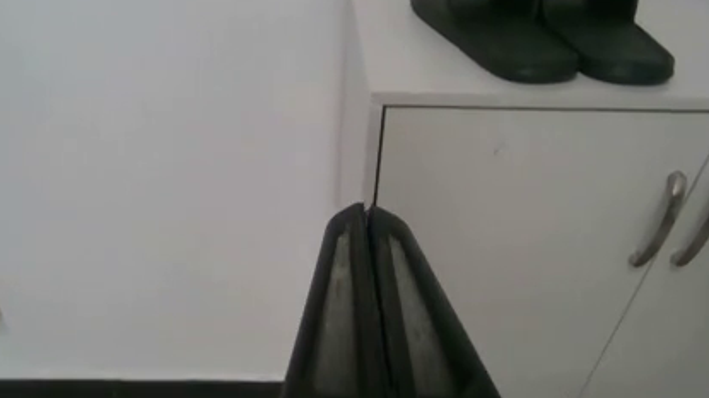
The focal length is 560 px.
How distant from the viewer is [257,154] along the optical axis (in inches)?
27.19

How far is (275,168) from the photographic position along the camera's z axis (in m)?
0.703

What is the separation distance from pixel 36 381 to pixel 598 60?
0.952m

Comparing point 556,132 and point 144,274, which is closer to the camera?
point 556,132

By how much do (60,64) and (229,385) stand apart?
58.5 cm

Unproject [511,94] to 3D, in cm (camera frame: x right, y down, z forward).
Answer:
(10.2, -6.8, 37.6)

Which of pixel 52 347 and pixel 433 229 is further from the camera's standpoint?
pixel 52 347

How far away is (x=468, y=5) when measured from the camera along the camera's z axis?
1.519 feet

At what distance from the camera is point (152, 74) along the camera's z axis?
626mm

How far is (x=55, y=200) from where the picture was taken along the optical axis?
0.702 meters

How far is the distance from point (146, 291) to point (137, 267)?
47mm

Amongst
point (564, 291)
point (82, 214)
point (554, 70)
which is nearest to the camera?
point (554, 70)

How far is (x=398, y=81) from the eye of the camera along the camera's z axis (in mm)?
372

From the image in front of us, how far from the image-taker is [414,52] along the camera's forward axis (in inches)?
16.43

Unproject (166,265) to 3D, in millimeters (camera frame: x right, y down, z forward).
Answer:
(-272, 95, 777)

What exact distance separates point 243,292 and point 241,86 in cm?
32.5

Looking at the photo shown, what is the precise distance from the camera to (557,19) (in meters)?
0.455

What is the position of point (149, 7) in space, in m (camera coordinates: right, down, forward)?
(-0.218, -0.202, 0.590)

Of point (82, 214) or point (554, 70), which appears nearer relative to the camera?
point (554, 70)

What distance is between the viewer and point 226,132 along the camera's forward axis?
67.2cm

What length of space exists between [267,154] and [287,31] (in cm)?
15.2

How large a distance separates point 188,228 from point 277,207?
0.127 metres

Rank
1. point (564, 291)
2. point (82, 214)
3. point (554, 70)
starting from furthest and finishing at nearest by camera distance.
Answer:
1. point (82, 214)
2. point (564, 291)
3. point (554, 70)
